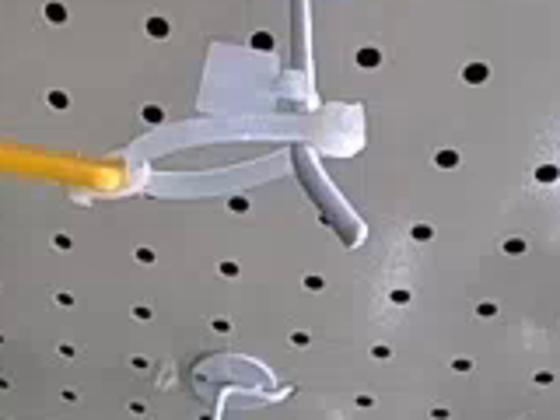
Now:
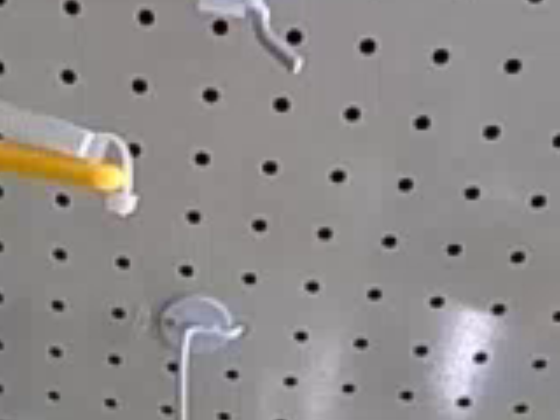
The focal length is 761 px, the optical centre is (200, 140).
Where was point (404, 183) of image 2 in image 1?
[512, 245]
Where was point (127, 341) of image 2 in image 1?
[151, 391]
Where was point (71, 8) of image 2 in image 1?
[55, 14]
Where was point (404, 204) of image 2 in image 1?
[510, 269]
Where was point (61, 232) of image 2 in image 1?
[64, 276]
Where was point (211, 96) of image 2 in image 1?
hidden
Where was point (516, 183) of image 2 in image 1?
out of view
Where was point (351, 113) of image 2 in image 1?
[445, 158]
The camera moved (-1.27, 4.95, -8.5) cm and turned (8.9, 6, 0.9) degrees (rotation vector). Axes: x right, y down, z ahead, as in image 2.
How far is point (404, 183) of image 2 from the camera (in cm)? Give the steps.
In image 1: (512, 245)
Lens distortion: small
With the camera's turn undone = (512, 245) rotated by (-8.9, -6, -0.9) degrees = (433, 359)
Parallax in y = 359 - 183 = 176 px
Pixels from centre = 359 - 140 = 219 px
Depth = (focal length · move down - pixels from centre · move ahead) / parallax = (761 · 4.95 - 219 · (-8.5)) / 176 = (3766.95 - (-1861.5)) / 176 = 5628.45 / 176 = 32.0 cm
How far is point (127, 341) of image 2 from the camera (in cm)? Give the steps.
In image 1: (151, 391)
Lens distortion: small
With the camera's turn undone = (151, 391) rotated by (-8.9, -6, -0.9) degrees = (69, 536)
Parallax in y = 536 - 341 = 195 px
Pixels from centre = 536 - 140 = 396 px
Depth = (focal length · move down - pixels from centre · move ahead) / parallax = (761 · 4.95 - 396 · (-8.5)) / 195 = (3766.95 - (-3366)) / 195 = 7132.95 / 195 = 36.6 cm
